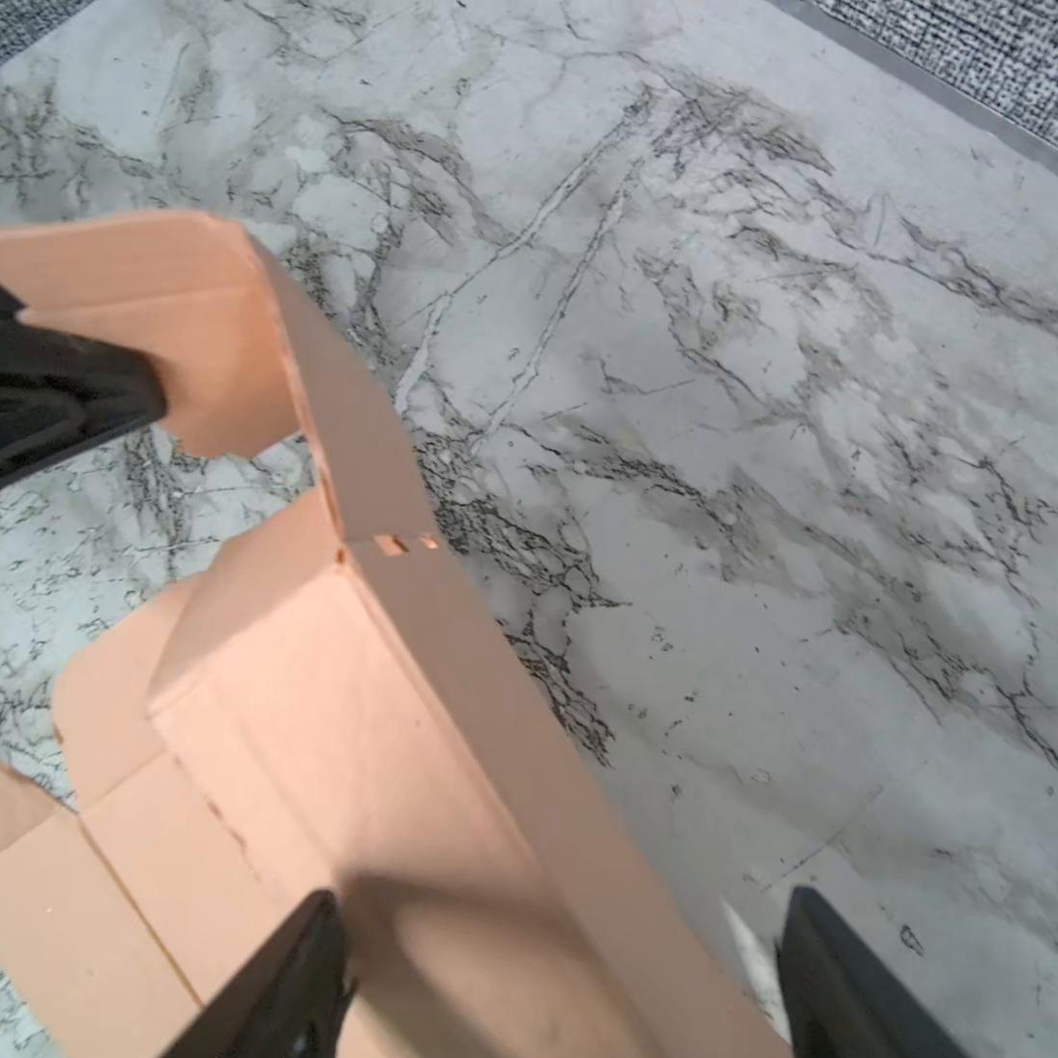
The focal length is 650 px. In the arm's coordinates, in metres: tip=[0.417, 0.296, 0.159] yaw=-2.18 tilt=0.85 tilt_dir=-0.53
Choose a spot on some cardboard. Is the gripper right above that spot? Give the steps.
Cardboard: pixel (308, 727)
Where the gripper would land: (609, 879)
Error right in the picture ~ -0.039 m
Error up in the picture ~ 0.026 m
Picture right, in the arm's axes = (cos(yaw), sin(yaw)) = (cos(-2.18), sin(-2.18)) = (-0.572, -0.820)
Picture up, in the arm's axes = (-sin(yaw), cos(yaw)) = (0.820, -0.572)
Move = error right * picture right + error up * picture up = -0.039 * (-0.572, -0.820) + 0.026 * (0.820, -0.572) = (0.044, 0.017) m
Target = tip + move = (0.417, 0.296) + (0.044, 0.017) = (0.461, 0.313) m
Length of the move = sqrt(0.044**2 + 0.017**2) = 0.047 m
Lined up (within 0.02 m)? 0.047 >= 0.02, so no
